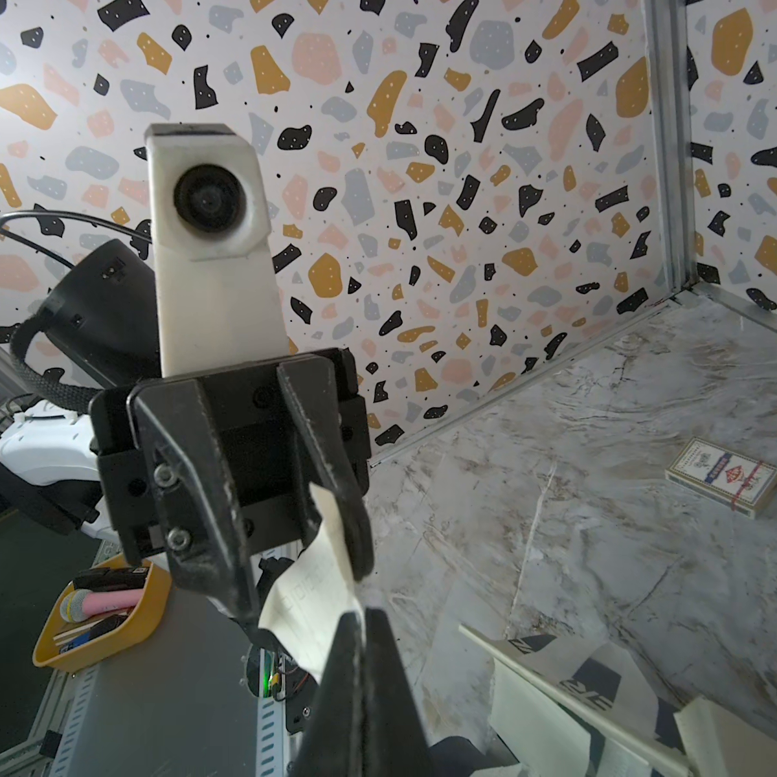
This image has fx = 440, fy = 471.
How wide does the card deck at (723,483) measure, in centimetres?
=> 5.9 centimetres
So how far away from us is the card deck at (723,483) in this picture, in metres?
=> 0.480 metres
